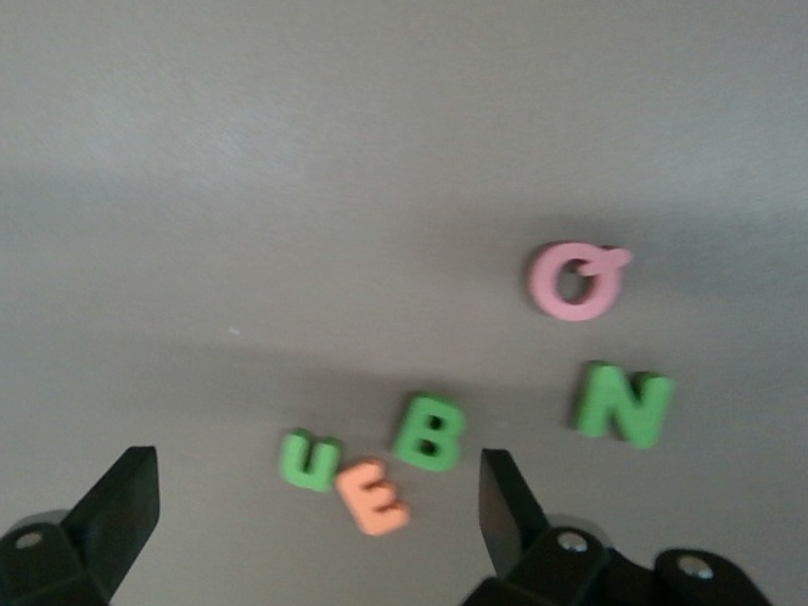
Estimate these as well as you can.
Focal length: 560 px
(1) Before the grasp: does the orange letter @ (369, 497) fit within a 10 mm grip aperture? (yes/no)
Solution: No.
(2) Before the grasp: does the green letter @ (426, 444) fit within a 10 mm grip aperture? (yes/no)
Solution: No.
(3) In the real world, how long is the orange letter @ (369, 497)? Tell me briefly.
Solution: close to 34 mm
